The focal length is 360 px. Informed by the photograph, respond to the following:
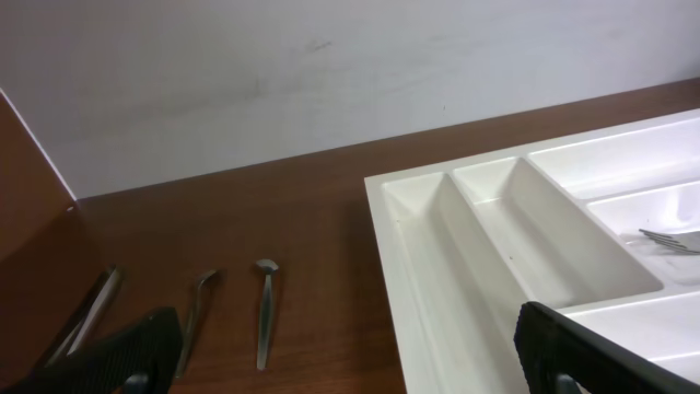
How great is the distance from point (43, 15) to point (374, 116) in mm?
510

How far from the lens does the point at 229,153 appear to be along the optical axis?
624 mm

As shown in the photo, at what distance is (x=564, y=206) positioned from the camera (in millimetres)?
318

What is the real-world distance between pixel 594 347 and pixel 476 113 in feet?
1.93

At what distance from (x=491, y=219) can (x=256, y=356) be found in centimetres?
27.3

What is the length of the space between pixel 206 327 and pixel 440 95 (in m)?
0.48

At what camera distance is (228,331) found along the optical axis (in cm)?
32.4

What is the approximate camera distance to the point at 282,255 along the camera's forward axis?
1.319ft

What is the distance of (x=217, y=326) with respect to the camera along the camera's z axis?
330 millimetres

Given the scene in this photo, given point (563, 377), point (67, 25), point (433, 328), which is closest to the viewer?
point (563, 377)

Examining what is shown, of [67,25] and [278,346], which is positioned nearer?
[278,346]

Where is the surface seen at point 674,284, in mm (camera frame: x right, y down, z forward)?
(203, 54, 221)

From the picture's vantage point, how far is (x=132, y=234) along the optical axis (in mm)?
510

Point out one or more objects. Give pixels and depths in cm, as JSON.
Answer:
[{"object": "fork", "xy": [668, 238], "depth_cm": 31.3}]

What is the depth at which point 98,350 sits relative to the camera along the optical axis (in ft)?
0.22

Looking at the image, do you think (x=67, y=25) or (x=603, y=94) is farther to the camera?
(x=603, y=94)

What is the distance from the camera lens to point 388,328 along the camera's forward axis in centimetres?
29.3

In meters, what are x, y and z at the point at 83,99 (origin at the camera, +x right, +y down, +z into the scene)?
(-0.434, -0.160, 0.569)
